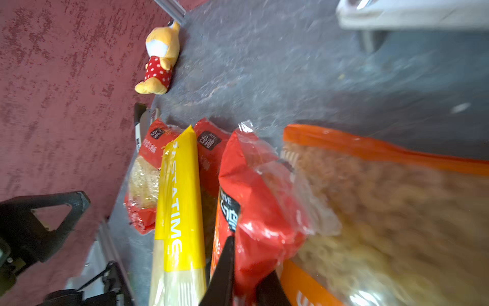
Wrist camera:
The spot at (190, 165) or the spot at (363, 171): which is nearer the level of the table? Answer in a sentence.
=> It's the spot at (363, 171).
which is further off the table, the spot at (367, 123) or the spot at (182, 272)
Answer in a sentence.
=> The spot at (182, 272) is higher.
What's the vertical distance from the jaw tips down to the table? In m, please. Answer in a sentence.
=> The drop is 0.129 m.
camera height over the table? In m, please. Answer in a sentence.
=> It's 0.212 m up.
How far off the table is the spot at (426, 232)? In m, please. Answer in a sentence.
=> Its height is 0.041 m.
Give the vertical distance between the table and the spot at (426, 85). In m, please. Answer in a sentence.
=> Its height is 0.000 m.
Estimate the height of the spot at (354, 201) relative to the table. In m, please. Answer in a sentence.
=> It's 0.037 m up.
